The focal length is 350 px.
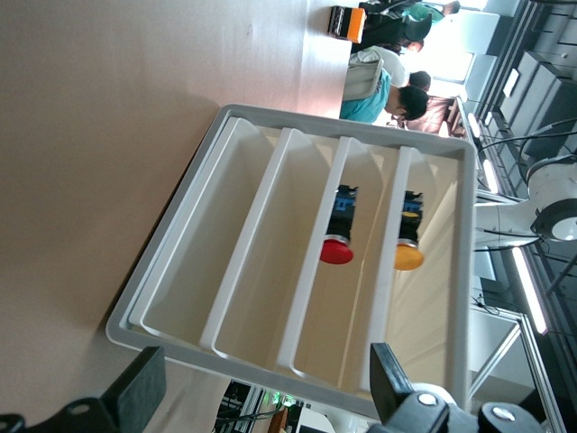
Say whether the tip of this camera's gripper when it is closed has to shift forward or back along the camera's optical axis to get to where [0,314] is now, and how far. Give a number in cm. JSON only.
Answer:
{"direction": "forward", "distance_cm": 3.7}

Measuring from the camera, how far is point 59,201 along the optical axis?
0.222m

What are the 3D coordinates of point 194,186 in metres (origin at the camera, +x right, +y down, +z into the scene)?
(-0.099, -0.035, 0.358)

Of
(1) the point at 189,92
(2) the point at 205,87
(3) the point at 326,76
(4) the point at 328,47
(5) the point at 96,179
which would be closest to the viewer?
(5) the point at 96,179

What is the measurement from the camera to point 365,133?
38.9 cm

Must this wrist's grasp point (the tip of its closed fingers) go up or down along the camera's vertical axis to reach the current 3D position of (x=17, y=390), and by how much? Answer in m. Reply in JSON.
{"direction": "down", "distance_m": 0.048}

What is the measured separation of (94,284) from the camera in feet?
0.891

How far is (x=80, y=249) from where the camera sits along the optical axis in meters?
0.249

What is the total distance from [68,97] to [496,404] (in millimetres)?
258

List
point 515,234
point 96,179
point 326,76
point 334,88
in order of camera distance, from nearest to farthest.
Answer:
point 96,179 → point 515,234 → point 326,76 → point 334,88

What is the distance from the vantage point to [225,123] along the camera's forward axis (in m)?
0.402

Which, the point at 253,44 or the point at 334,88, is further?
the point at 334,88

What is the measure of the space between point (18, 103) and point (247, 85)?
0.326 m

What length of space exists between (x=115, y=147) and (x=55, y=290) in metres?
0.109

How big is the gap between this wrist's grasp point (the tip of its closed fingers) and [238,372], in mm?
127

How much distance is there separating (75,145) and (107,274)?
0.365ft

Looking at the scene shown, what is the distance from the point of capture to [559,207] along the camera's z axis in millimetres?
717

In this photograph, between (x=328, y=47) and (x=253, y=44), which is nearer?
(x=253, y=44)

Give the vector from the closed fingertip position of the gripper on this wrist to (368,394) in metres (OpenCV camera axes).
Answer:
(0.068, 0.068, 0.096)

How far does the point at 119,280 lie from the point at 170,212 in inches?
3.06

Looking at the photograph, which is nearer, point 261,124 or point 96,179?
point 96,179

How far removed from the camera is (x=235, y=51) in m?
0.413

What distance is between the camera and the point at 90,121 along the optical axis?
231mm

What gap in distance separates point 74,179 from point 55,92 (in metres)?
0.055

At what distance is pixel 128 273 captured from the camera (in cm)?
31.2

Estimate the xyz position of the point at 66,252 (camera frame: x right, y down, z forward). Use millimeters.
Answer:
(-154, 22, 237)

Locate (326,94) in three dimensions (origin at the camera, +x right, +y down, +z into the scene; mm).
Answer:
(111, -392, 1085)
